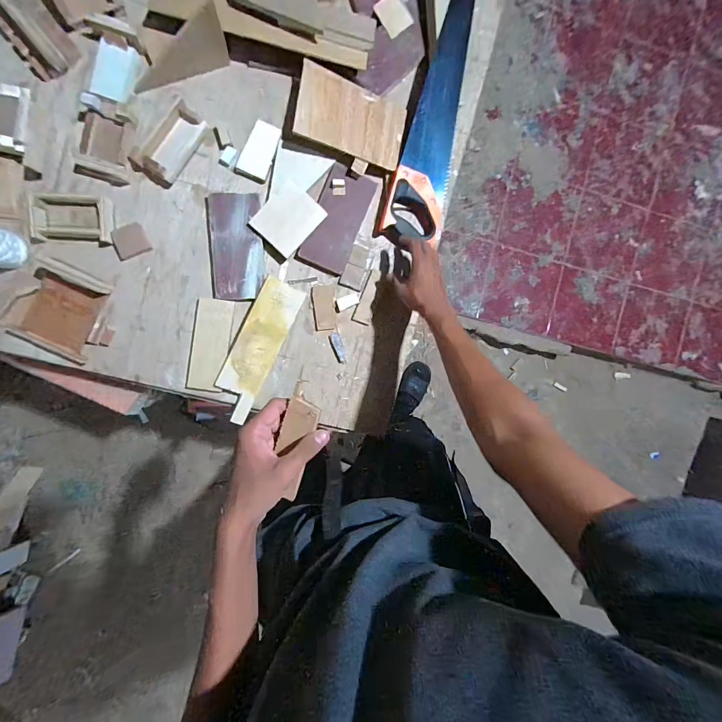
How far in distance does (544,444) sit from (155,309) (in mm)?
675

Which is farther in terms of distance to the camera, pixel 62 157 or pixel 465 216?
pixel 465 216

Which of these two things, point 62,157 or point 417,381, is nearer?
point 62,157

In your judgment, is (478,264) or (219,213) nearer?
(219,213)

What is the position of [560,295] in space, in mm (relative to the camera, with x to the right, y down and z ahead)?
(798, -261, 1382)

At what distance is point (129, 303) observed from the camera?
0.64 m

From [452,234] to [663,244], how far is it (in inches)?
36.02

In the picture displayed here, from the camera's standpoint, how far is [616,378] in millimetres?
1545

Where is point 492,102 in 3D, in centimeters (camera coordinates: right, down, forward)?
(52.0, -101.8, 136.3)

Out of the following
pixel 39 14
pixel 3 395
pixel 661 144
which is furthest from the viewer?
pixel 661 144

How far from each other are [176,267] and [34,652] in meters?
1.89

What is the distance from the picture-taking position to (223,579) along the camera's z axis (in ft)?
1.08

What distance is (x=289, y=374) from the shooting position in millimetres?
699

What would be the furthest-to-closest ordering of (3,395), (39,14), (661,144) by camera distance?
(661,144)
(3,395)
(39,14)

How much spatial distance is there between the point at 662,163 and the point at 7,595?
317.0 cm

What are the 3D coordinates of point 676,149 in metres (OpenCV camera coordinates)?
(1.316, -0.880, 1.440)

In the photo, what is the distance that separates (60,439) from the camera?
1338 millimetres

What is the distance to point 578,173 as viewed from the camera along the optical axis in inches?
54.00

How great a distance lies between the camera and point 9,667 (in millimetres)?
1403

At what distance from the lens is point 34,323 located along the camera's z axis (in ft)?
1.99

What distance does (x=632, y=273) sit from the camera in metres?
1.43

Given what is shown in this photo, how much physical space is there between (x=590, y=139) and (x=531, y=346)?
2.773 feet

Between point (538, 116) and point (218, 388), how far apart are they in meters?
1.57
